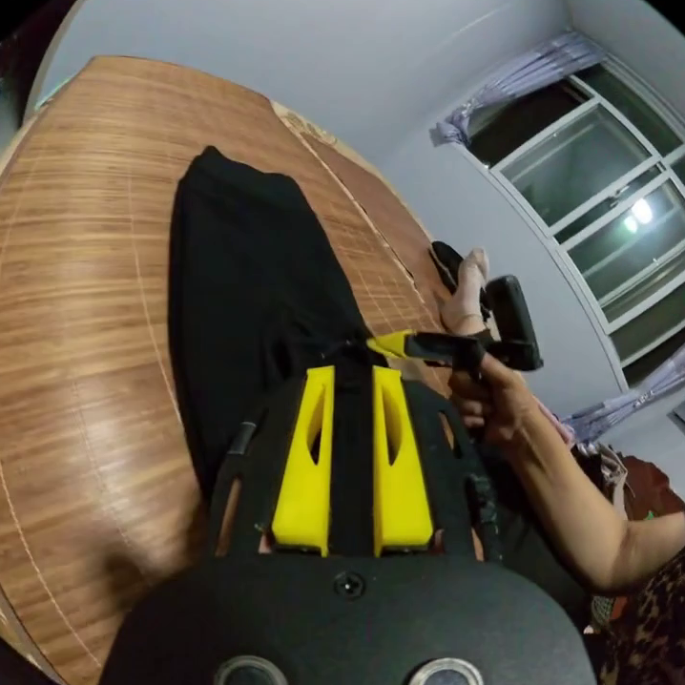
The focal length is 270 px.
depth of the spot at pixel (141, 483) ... 15 cm
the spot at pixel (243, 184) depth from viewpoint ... 39 cm
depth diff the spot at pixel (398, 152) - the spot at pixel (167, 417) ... 219 cm
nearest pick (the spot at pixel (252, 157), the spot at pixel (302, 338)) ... the spot at pixel (302, 338)
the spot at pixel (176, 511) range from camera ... 16 cm
